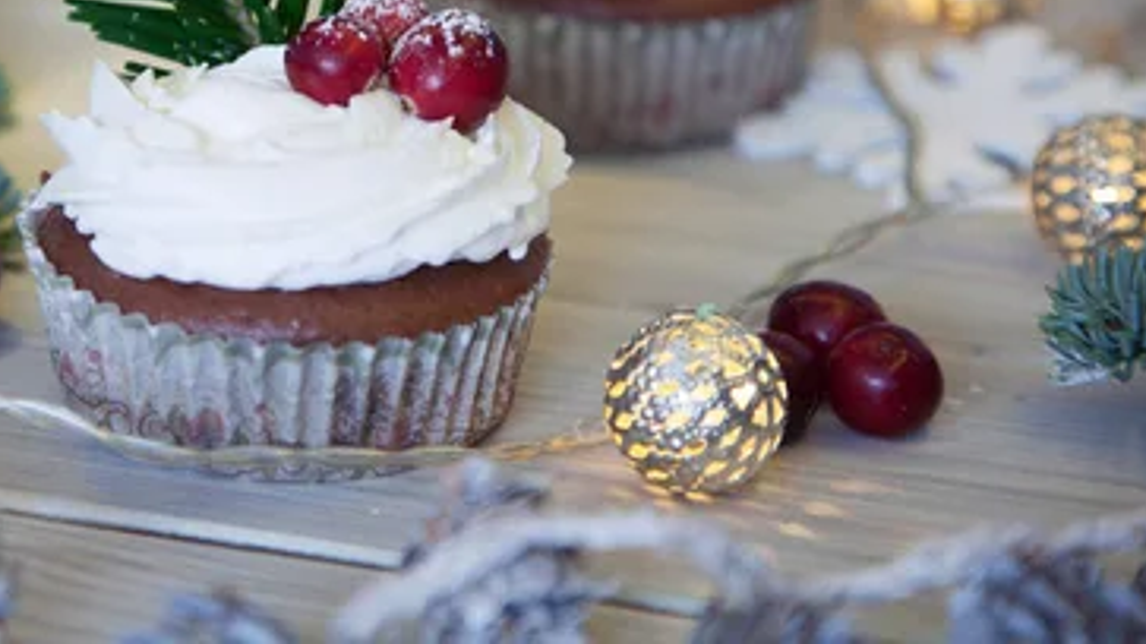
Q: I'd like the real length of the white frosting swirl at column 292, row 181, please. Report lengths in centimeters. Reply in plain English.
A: The object referred to as the white frosting swirl at column 292, row 181 is roughly 6.7 cm long.
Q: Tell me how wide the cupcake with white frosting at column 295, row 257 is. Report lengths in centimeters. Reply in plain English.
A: The estimated width of the cupcake with white frosting at column 295, row 257 is 6.9 cm.
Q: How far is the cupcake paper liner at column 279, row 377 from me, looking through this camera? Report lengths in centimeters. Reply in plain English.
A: In camera coordinates, the cupcake paper liner at column 279, row 377 has a depth of 47.9 cm.
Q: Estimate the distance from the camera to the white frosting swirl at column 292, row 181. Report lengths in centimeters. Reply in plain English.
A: As far as I can tell, the white frosting swirl at column 292, row 181 is 47.7 cm from the camera.
